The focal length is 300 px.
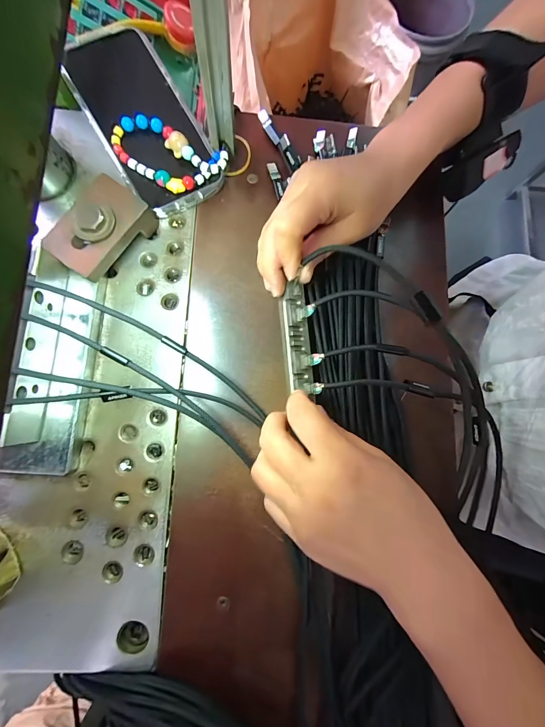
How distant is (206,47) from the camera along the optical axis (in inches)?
7.58

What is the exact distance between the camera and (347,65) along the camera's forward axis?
64.6 centimetres

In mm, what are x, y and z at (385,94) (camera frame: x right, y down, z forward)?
(235, -561, 631)

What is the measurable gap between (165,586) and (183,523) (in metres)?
0.045

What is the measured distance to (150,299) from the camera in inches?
9.95

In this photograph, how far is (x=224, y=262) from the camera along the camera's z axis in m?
0.262

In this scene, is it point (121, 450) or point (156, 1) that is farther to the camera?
point (156, 1)

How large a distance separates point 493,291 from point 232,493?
0.375 m

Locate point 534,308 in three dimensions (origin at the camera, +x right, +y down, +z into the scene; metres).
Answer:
(0.192, -0.040, 0.221)

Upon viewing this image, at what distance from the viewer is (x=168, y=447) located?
0.237 m

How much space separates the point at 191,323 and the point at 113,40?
25.8 cm

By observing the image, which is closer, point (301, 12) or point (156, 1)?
point (156, 1)

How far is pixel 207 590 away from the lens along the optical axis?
22.4 cm

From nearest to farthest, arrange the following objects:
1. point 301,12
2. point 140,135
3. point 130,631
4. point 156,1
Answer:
point 130,631, point 140,135, point 156,1, point 301,12

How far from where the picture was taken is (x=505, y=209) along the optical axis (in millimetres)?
1402

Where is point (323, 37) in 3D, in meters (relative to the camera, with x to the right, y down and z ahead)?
(0.107, -0.691, 0.640)

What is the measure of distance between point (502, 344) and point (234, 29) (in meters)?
1.692

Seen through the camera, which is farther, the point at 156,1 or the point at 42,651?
the point at 156,1

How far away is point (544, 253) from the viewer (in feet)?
4.921

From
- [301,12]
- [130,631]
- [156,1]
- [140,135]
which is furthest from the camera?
[301,12]

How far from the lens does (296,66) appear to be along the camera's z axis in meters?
0.678

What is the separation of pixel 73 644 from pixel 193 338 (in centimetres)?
23.3

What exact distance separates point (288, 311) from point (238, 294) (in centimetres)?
5.0
